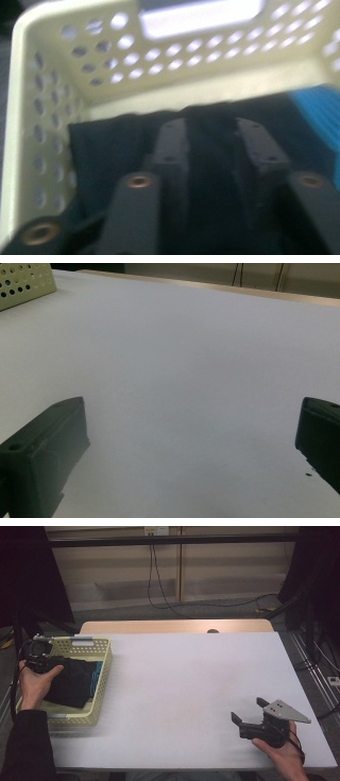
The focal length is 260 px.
Depth reading at the black cloth at (105, 148)? (in cm) Just the number.
16.7
Tell me which of the basket at (22, 101) and the point at (103, 162) sits nearer to the lens.
basket at (22, 101)
Let me know the depth of the point at (97, 68). (in cm) Just the number.
18.1
camera to the point at (254, 12) longer than camera to the point at (168, 169)?
yes
Which has the lower depth value, the point at (266, 187) or the point at (337, 38)?
point at (266, 187)
The black cloth at (105, 148) and the basket at (22, 101): distance? (in cm) Just the number.
5.9
Say how far the point at (103, 162) is from the point at (266, 187). (in cm) Just the number.
11.1
what is distance of the point at (280, 18) to the camera
(in cm) Just the number.
17.3
